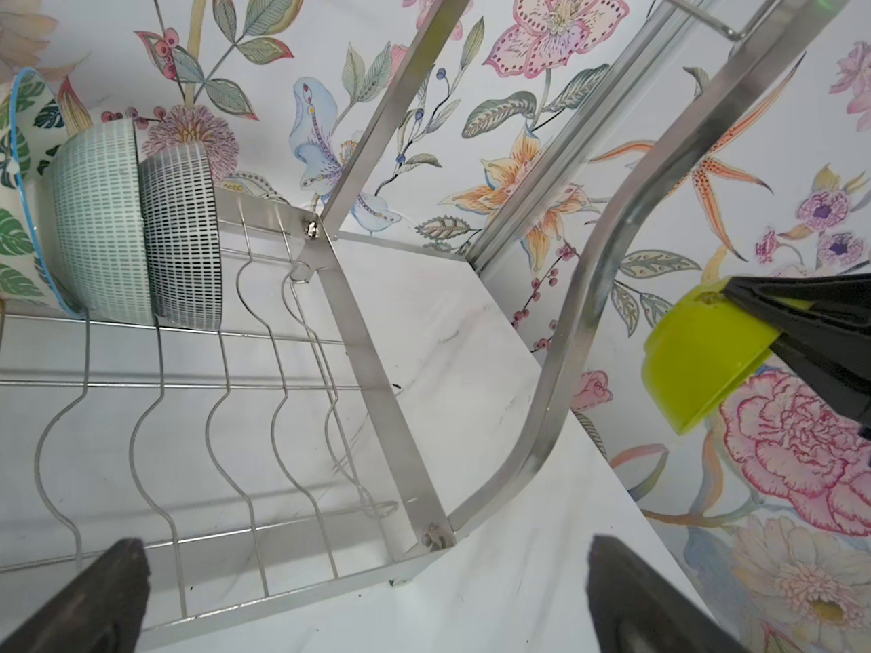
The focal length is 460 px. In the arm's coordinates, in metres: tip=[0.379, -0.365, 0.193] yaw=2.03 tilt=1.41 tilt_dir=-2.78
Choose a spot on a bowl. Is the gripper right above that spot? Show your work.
Bowl: pixel (178, 194)
Going straight down, the gripper lands: below the picture
Gap right in the picture ≈ -0.084 m
Gap up in the picture ≈ 0.179 m
Picture right, in the arm's axes = (cos(yaw), sin(yaw)) = (cos(2.03), sin(2.03)) = (-0.443, 0.896)
Picture up, in the arm's axes = (-sin(yaw), cos(yaw)) = (-0.896, -0.443)
Move = gap right × picture right + gap up × picture up = -0.084 × (-0.443, 0.896) + 0.179 × (-0.896, -0.443) = (-0.123, -0.155) m
Goal = tip + move = (0.379, -0.365) + (-0.123, -0.155) = (0.256, -0.520) m
Length of the move = √((-0.123)² + (-0.155)²) = 0.198 m
Lined up (within 0.02 m)? 0.198 ≥ 0.02, so no
